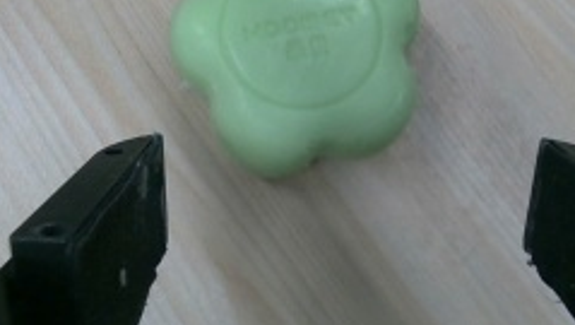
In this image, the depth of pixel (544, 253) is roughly 9.1 centimetres.
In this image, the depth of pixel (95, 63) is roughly 15.7 centimetres.
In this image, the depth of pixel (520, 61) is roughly 16.1 centimetres.
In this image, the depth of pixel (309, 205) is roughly 15.4 centimetres.
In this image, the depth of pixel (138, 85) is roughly 15.7 centimetres.
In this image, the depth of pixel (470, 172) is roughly 15.7 centimetres.
